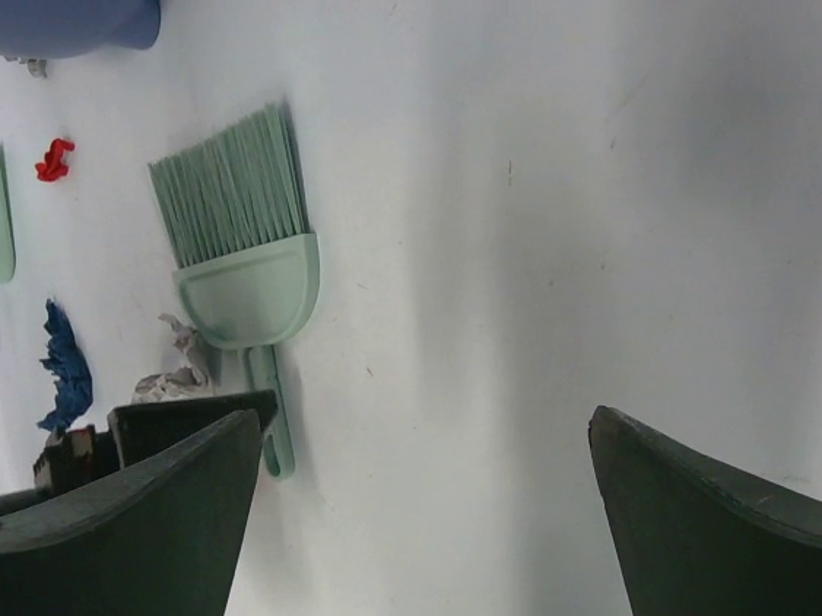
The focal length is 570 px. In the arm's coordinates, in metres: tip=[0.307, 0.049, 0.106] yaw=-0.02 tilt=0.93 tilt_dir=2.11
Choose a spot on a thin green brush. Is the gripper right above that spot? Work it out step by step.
Thin green brush: at (232, 203)
Where the gripper would land: (561, 370)
Error right in the picture ≈ -0.192 m
Error up in the picture ≈ 0.076 m
Picture right, in the arm's axes = (cos(yaw), sin(yaw)) = (cos(-0.02), sin(-0.02)) = (1.000, -0.020)
Picture up, in the arm's axes = (-sin(yaw), cos(yaw)) = (0.020, 1.000)
Move = error right × picture right + error up × picture up = -0.192 × (1.000, -0.020) + 0.076 × (0.020, 1.000) = (-0.190, 0.080) m
New position = tip + move = (0.307, 0.049) + (-0.190, 0.080) = (0.117, 0.129) m
Length of the move = √((-0.190)² + 0.080²) = 0.206 m
Lined up (within 0.02 m)? 0.206 ≥ 0.02, so no
